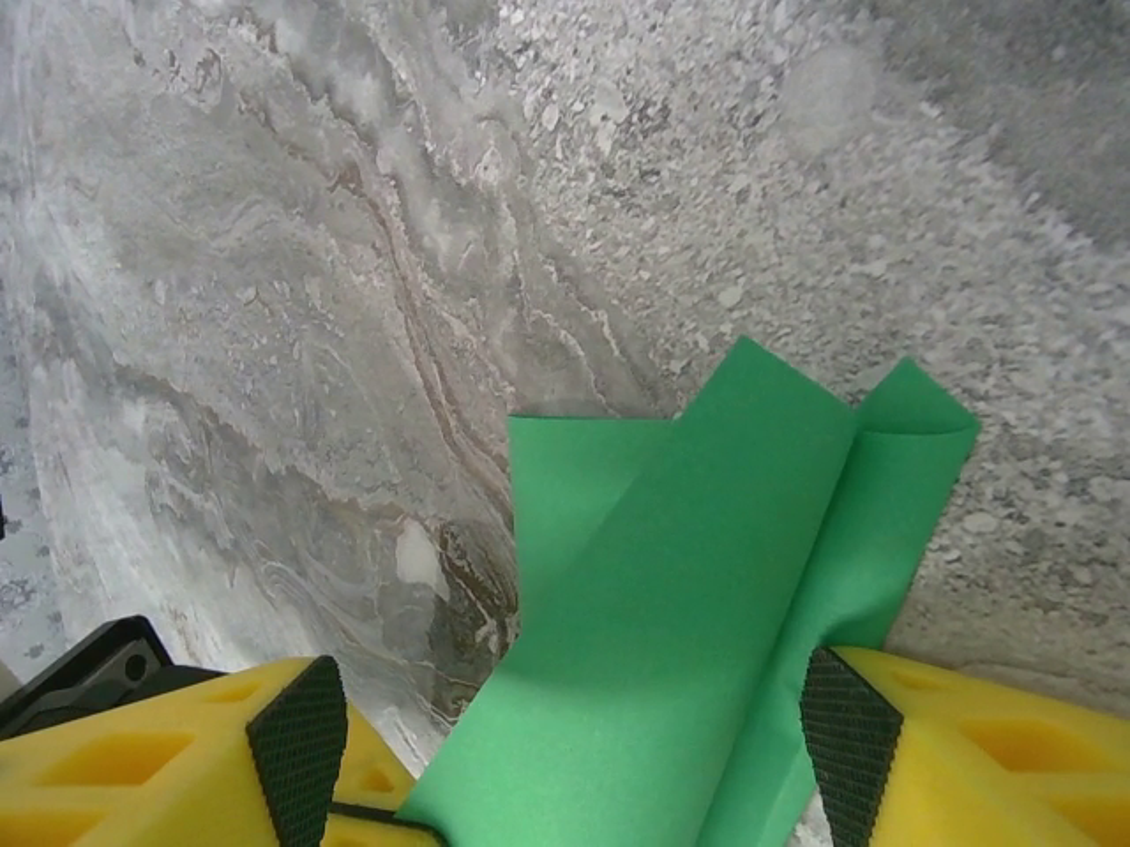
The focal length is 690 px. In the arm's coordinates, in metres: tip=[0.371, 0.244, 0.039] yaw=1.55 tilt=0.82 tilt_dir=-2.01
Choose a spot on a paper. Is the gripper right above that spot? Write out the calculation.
Paper: at (629, 724)
Spot straight below the gripper: (575, 685)
Gap right in the image ≈ 0.008 m
Gap up in the image ≈ -0.004 m
Image right, in the arm's axes = (cos(yaw), sin(yaw)) = (cos(1.55), sin(1.55)) = (0.021, 1.000)
Image up, in the arm's axes = (-sin(yaw), cos(yaw)) = (-1.000, 0.021)
Move = gap right · image right + gap up · image up = 0.008 · (0.021, 1.000) + (-0.004) · (-1.000, 0.021) = (0.004, 0.008) m
Target = tip + move = (0.371, 0.244) + (0.004, 0.008) = (0.375, 0.252) m
Distance to move = √(0.004² + 0.008²) = 0.009 m
Lined up (within 0.02 m)? 0.009 < 0.02, so yes
